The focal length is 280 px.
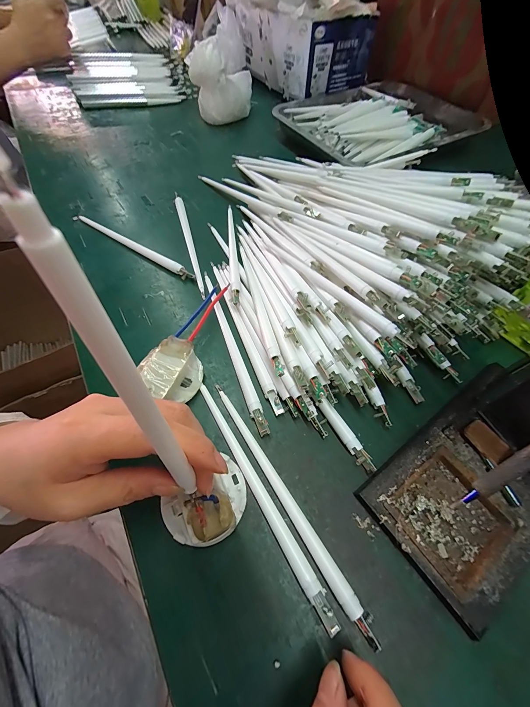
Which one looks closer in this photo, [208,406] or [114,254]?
[208,406]

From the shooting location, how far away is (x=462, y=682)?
0.17 m

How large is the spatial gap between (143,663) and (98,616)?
0.200 ft

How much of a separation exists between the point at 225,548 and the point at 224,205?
1.345ft

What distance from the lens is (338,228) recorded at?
0.31m

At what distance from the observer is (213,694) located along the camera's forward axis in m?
0.16

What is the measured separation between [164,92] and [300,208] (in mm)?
527

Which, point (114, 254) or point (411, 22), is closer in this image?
point (114, 254)

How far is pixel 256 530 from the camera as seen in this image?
0.21 meters

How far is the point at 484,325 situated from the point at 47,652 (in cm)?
50.7

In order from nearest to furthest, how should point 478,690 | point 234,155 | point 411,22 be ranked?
point 478,690, point 234,155, point 411,22

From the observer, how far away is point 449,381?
276 millimetres

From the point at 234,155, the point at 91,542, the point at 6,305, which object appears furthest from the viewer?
the point at 6,305

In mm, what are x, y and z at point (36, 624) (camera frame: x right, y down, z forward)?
(-203, 240, 251)

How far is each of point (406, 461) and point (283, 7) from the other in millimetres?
791

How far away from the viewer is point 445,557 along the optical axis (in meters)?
0.20

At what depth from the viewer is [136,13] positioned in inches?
36.94

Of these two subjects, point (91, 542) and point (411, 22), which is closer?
point (91, 542)

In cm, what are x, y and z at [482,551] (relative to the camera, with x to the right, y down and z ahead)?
(15.4, 14.0, 20.0)

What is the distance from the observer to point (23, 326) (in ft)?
3.09

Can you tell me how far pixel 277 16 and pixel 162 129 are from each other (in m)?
0.30

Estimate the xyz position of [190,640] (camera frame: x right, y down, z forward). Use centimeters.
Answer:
(-4.5, 17.6, 17.4)

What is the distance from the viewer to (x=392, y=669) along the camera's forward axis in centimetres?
17.1
